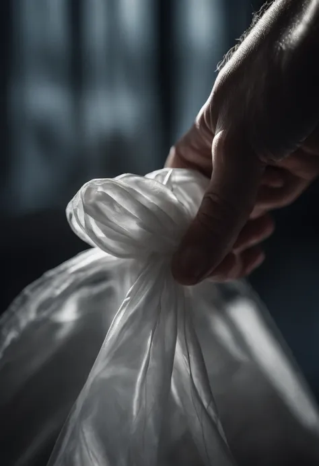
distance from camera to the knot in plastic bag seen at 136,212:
374 mm
